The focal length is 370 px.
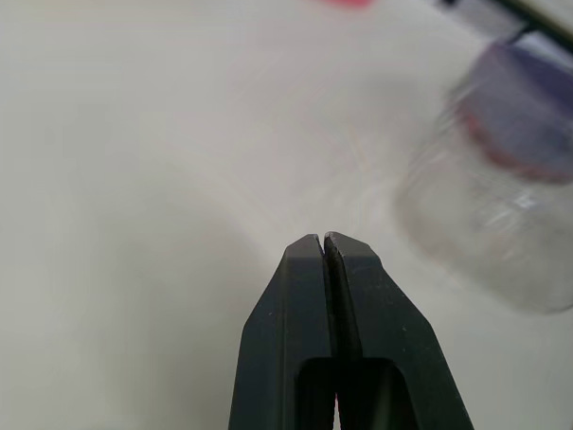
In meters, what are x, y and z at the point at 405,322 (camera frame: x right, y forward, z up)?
(0.020, 0.063, -0.018)

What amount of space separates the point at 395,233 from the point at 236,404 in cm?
21.6

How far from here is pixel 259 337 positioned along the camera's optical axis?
63mm

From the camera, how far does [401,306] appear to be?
6.6 centimetres

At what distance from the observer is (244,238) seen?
0.205m

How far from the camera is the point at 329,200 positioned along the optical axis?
25.2cm

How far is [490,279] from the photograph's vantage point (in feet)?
0.863

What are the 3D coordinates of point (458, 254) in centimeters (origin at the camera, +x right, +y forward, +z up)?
(12.4, 26.6, -2.9)

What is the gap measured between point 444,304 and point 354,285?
0.627ft

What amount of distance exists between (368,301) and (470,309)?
0.682 ft

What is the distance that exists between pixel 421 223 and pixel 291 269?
22.1 cm

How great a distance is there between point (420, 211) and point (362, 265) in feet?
0.733

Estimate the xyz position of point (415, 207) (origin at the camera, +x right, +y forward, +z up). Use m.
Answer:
(0.097, 0.280, 0.005)

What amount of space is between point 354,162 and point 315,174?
4.2 cm

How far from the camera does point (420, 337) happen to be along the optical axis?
0.202 ft

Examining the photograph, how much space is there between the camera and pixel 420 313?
2.59 inches

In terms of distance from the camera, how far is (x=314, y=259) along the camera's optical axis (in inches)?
3.01

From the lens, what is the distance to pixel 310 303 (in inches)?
2.55
